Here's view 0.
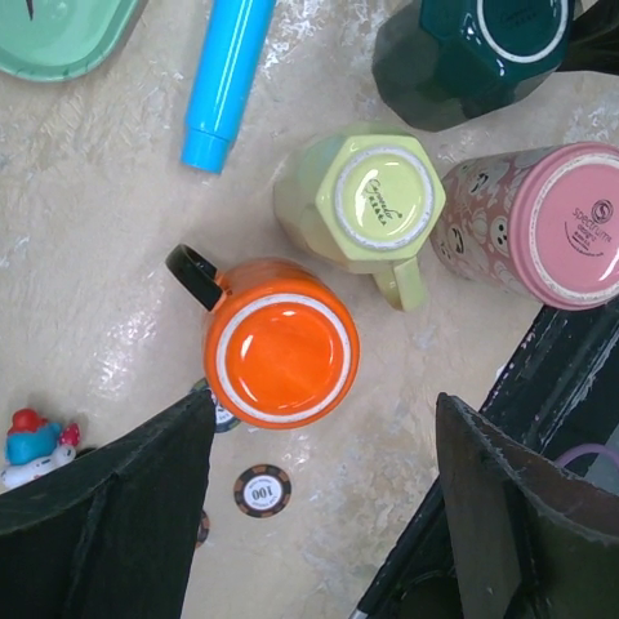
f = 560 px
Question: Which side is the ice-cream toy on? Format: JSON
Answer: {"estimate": "left"}

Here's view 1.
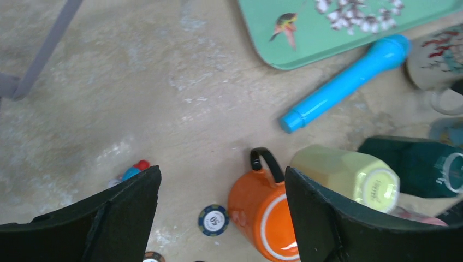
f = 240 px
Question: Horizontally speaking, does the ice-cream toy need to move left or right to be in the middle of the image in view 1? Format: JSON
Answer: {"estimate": "left"}

